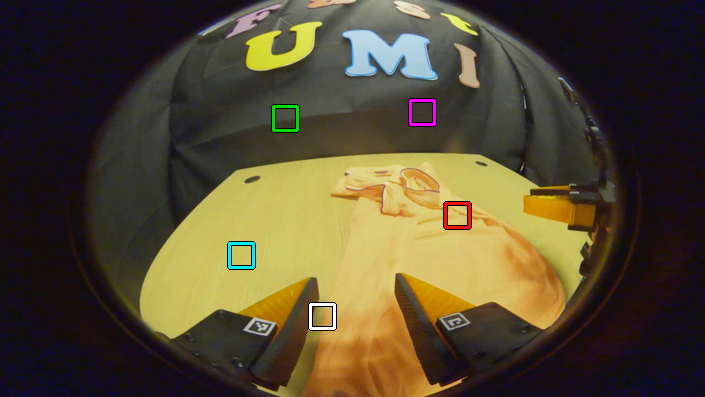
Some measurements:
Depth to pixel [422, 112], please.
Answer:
589mm
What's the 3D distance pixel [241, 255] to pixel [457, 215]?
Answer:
398mm
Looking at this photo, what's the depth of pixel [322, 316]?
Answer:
160mm
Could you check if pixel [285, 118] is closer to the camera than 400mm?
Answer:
No
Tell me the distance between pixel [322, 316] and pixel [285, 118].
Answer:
699mm
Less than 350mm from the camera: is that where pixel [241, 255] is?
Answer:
Yes
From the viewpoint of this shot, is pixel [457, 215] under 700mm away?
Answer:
Yes
